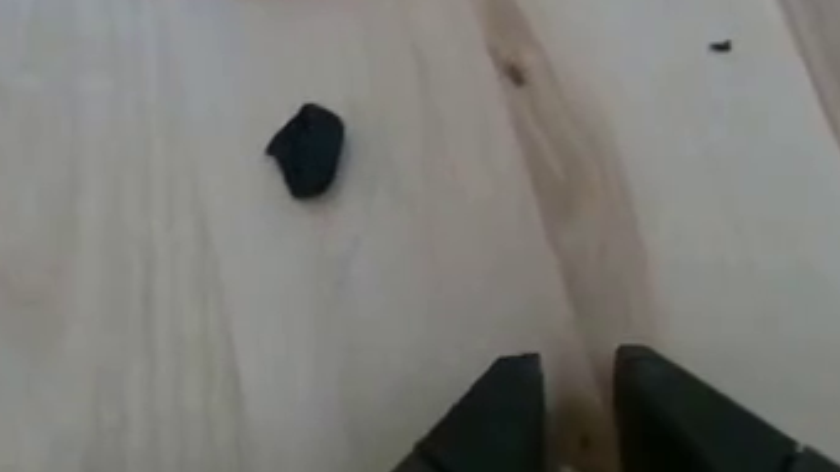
(1) Estimate the distance from the camera to the small black crumb. Answer in a sentence.
Solution: It's 4.1 in away.
(2) Aligning with the small black crumb. Lateral correction? Vertical correction? Reply in plain English.
Solution: 1.4 in left and 1.2 in up to line up with the small black crumb.
